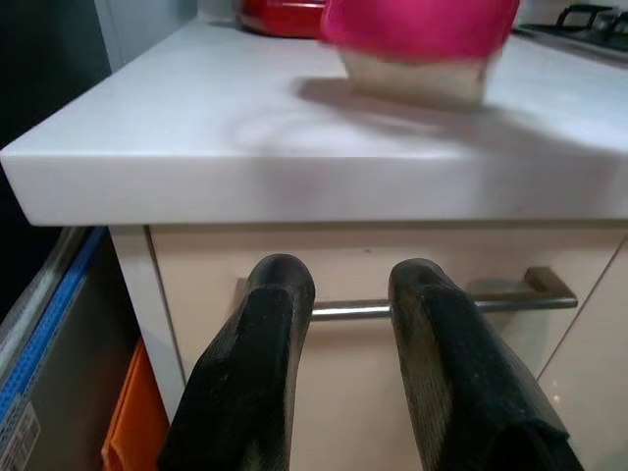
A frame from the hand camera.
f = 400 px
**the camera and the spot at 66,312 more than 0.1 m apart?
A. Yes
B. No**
A

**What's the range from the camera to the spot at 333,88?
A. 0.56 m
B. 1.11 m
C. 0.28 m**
C

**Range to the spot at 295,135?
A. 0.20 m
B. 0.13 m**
A

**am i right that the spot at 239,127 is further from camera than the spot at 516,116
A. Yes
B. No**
B

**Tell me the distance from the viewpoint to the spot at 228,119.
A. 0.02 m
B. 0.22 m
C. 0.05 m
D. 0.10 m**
B

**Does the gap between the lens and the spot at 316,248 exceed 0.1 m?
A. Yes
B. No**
A

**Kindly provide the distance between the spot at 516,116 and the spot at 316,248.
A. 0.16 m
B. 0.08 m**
A

